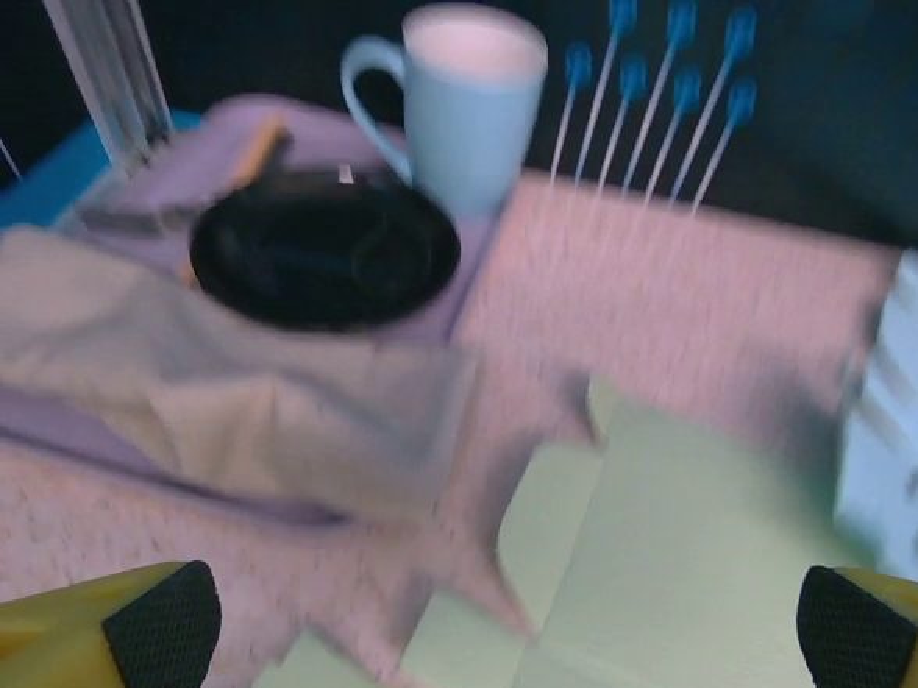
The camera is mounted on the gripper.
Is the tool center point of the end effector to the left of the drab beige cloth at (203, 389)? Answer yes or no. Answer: No.
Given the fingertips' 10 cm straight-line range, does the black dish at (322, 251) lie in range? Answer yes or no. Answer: No.
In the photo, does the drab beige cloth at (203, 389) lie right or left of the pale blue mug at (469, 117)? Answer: Left.
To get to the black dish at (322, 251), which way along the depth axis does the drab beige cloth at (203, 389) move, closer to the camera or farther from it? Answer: Farther.
